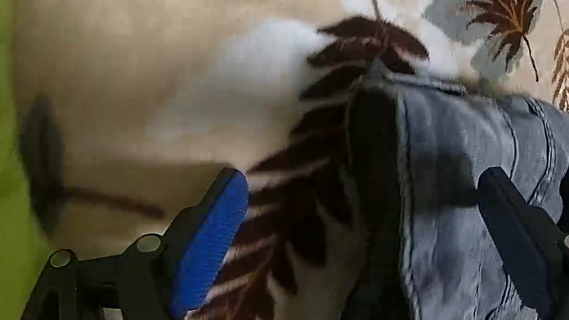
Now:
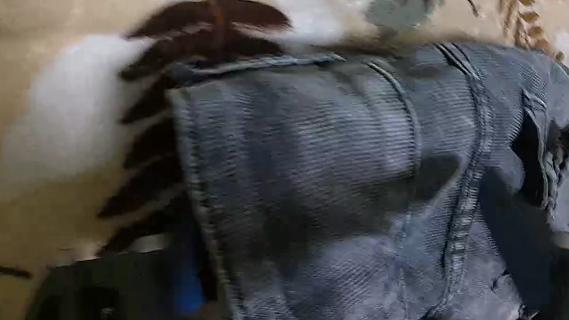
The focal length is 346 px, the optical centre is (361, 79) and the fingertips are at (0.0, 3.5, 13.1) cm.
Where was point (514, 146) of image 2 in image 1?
[561, 185]
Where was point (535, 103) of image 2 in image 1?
out of view
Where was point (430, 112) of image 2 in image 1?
[525, 142]
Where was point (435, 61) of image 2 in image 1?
[523, 108]
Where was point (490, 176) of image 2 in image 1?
[550, 197]
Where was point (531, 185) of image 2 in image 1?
[564, 220]
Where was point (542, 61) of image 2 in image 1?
out of view
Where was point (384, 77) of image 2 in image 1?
[500, 111]
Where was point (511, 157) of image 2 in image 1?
[559, 192]
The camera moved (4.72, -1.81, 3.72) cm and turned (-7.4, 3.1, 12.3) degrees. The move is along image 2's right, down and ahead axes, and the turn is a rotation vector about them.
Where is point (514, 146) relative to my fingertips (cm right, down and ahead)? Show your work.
Match in image 1: (561, 185)
Lens distortion: too large to triangulate
Depth ≈ 16.0 cm
Right of the camera ≈ 7.7 cm
Down from the camera ≈ 3.4 cm
From the fingertips = (right, down, depth) − fingertips = (7.7, 3.4, 16.0) − (0.0, 3.5, 13.1) = (7.7, -0.1, 2.9) cm
If I closed now, would that point be between the fingertips? no
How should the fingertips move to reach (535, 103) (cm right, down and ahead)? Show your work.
Match in image 1: out of view, so can't triangulate
Depth ≈ 17.3 cm
Right of the camera ≈ 9.6 cm
Down from the camera ≈ 1.3 cm
From the fingertips = (right, down, depth) − fingertips = (9.6, 1.3, 17.3) − (0.0, 3.5, 13.1) = (9.6, -2.2, 4.2) cm
If I closed now, would that point be between the fingertips? no
